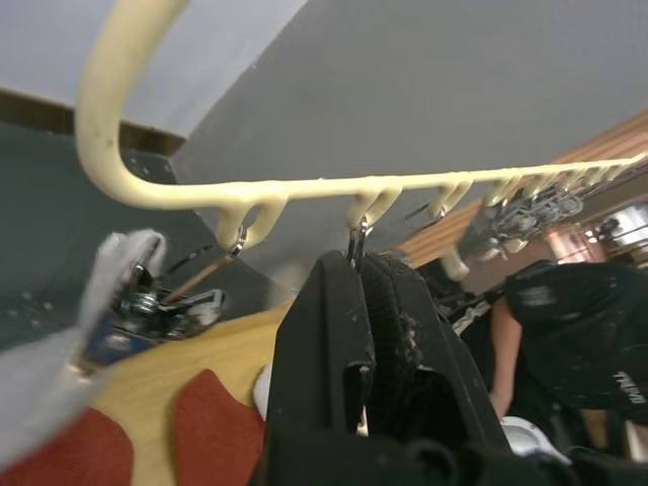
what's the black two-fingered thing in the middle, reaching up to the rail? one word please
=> gripper
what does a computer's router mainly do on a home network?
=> passes data between devices and the internet
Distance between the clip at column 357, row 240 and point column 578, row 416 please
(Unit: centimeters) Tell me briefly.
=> About 105.6 centimeters, straight-line.
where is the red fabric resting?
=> on the yellowish surface
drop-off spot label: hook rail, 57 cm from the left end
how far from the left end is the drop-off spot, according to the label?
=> 57 cm
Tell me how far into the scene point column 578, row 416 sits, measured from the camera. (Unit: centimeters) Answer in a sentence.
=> I'd estimate 89.8 centimeters.
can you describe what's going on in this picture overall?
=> a black gripper is reaching up to a pale yellow rail with a row of loops along it, and metal bits are hanging from several of them. there's a grey wall behind, with some red fabric on a yellowish surface at the bottom left. on the right there's a person in a dark top, a bit blurry.
